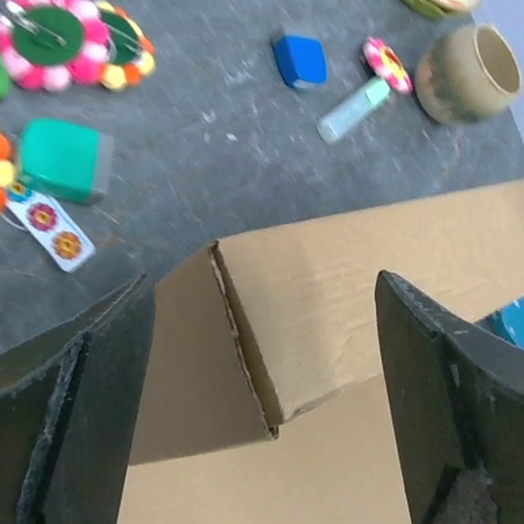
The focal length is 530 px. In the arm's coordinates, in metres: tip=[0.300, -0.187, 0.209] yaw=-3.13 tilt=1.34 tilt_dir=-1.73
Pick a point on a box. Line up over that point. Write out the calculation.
Box: at (266, 334)
Where the gripper would land: (224, 296)
Offset right in the image: about 0.013 m
Offset up in the image: about -0.011 m
Image right, in the arm's axes = (cos(yaw), sin(yaw)) = (cos(-3.13), sin(-3.13)) = (-1.000, -0.012)
Image up, in the arm's axes = (-sin(yaw), cos(yaw)) = (0.012, -1.000)
Move = offset right * image right + offset up * image up = 0.013 * (-1.000, -0.012) + (-0.011) * (0.012, -1.000) = (-0.013, 0.011) m
Target = tip + move = (0.300, -0.187) + (-0.013, 0.011) = (0.287, -0.176) m
Length of the move = sqrt((-0.013)^2 + 0.011^2) = 0.017 m
Lined up before moving (within 0.02 m)? 0.017 < 0.02, so yes
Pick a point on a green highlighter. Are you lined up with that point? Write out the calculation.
Green highlighter: at (64, 158)
Where the gripper would land: (224, 296)
Offset right in the image: about -0.022 m
Offset up in the image: about 0.110 m
Image right, in the arm's axes = (cos(yaw), sin(yaw)) = (cos(-3.13), sin(-3.13)) = (-1.000, -0.012)
Image up, in the arm's axes = (-sin(yaw), cos(yaw)) = (0.012, -1.000)
Move = offset right * image right + offset up * image up = -0.022 * (-1.000, -0.012) + 0.110 * (0.012, -1.000) = (0.023, -0.110) m
Target = tip + move = (0.300, -0.187) + (0.023, -0.110) = (0.323, -0.297) m
Length of the move = sqrt(0.023^2 + (-0.110)^2) = 0.112 m
Lined up (within 0.02 m)? 0.112 >= 0.02, so no
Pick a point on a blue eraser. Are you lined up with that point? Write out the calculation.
Blue eraser: at (299, 56)
Where the gripper would land: (224, 296)
Offset right in the image: about 0.157 m
Offset up in the image: about 0.267 m
Image right, in the arm's axes = (cos(yaw), sin(yaw)) = (cos(-3.13), sin(-3.13)) = (-1.000, -0.012)
Image up, in the arm's axes = (-sin(yaw), cos(yaw)) = (0.012, -1.000)
Move = offset right * image right + offset up * image up = 0.157 * (-1.000, -0.012) + 0.267 * (0.012, -1.000) = (-0.154, -0.269) m
Target = tip + move = (0.300, -0.187) + (-0.154, -0.269) = (0.146, -0.456) m
Length of the move = sqrt((-0.154)^2 + (-0.269)^2) = 0.310 m
Lined up (within 0.02 m)? 0.310 >= 0.02, so no
